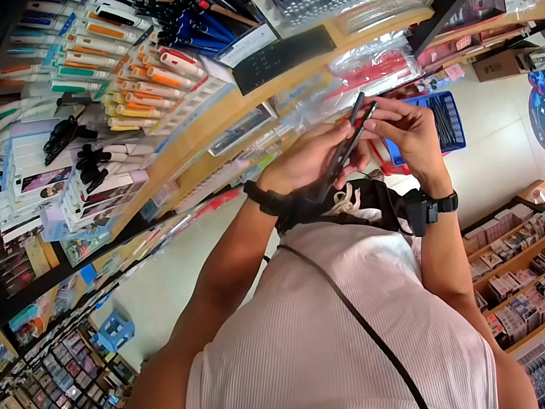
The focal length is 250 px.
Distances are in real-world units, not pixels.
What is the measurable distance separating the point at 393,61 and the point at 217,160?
50.1 cm

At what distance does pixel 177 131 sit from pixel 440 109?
926mm

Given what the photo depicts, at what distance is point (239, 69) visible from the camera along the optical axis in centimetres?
36.2

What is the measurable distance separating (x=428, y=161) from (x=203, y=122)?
363mm

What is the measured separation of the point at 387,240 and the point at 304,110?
0.348m

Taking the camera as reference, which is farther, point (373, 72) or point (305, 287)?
point (373, 72)

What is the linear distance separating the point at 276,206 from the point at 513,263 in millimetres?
1256

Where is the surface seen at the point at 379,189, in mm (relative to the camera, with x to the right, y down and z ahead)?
(246, -38, 548)

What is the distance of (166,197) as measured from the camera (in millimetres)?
668

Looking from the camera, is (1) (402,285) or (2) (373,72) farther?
(2) (373,72)

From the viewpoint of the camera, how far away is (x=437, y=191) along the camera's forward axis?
291 millimetres

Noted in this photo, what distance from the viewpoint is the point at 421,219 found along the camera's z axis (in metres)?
0.300

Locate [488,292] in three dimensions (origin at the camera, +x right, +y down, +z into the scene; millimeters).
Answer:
(956, 382, 766)

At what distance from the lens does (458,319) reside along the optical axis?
0.179 metres

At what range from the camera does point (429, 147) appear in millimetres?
274

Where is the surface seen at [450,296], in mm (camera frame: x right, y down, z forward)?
(280, 145, 305)

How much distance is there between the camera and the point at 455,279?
30.6cm

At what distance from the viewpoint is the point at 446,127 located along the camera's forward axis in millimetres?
784

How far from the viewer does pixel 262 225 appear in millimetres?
382

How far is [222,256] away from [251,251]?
47 mm
